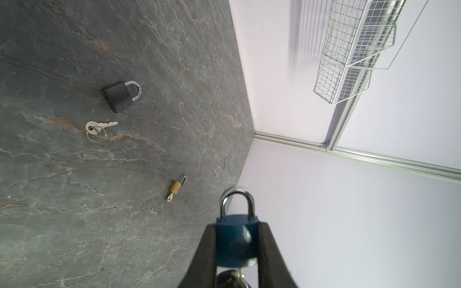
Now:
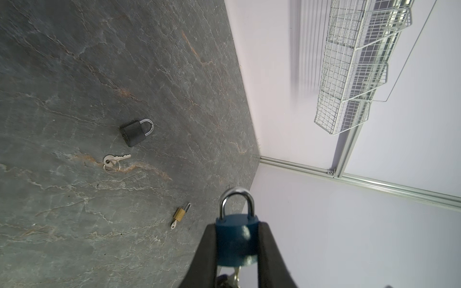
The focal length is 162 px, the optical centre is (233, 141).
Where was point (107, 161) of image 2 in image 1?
[90, 128]
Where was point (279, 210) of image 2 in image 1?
[273, 182]
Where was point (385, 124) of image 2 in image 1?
[383, 94]
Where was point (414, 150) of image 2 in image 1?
[407, 121]
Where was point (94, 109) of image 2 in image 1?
[65, 63]
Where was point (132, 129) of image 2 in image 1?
[116, 91]
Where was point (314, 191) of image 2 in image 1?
[307, 164]
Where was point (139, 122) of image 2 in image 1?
[124, 83]
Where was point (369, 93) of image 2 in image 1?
[371, 59]
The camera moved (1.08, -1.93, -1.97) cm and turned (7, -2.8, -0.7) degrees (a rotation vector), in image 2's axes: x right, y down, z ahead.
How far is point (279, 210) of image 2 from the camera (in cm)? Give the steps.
Same point in image 1: (273, 182)
Lens distortion: small, but non-square pixels can throw off triangulation
Estimated depth ≈ 78.4 cm
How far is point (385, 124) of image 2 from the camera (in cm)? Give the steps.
Same point in image 1: (383, 94)
Lens distortion: small
With the camera's turn undone = (383, 94) rotated by (-7, 2.8, 0.7) degrees = (394, 115)
Shift in x = 394 - 385 = 9 px, too small to triangulate
Estimated depth ≈ 52.4 cm
